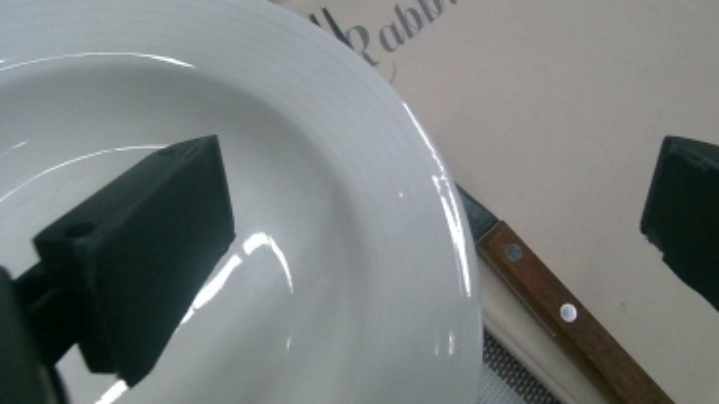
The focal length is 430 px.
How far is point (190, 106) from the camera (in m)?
0.146
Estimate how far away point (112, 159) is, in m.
0.145
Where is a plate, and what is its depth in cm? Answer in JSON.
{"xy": [329, 332], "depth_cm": 13.3}
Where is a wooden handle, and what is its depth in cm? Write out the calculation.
Position in the image: (551, 303)
Edges: (567, 348), (596, 321)
Apparent size = sqrt((596 - 567)^2 + (348 - 321)^2) = 40 px
True size: about 1.3 cm
Depth = focal length * true size / apparent size = 430 * 1.3 / 40 = 14.0 cm
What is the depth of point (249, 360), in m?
0.133
